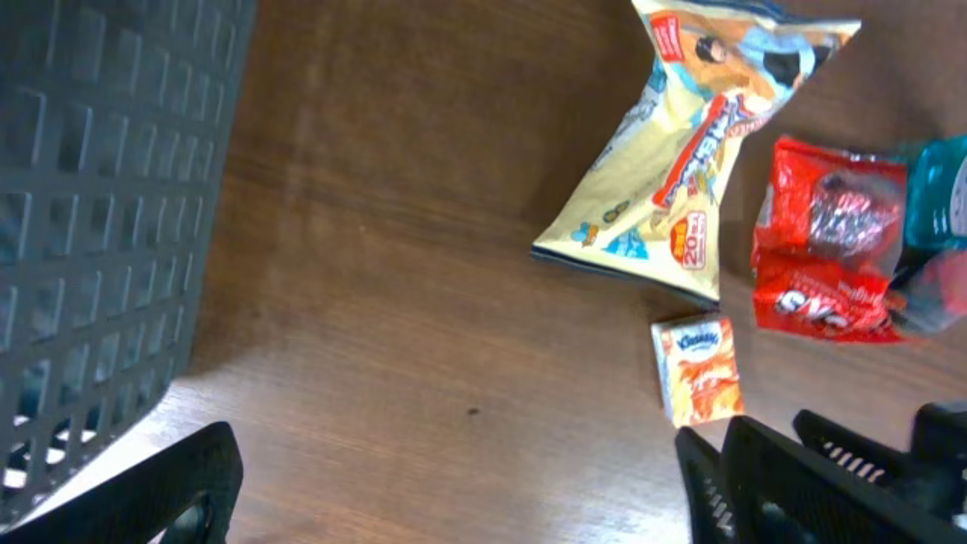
[request] What's the along-axis gap between the gripper tips and the cream snack bag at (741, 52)?
[reply] approximately 23 cm
[request] In order to align with the cream snack bag, should the arm translate left or right?
[reply] right
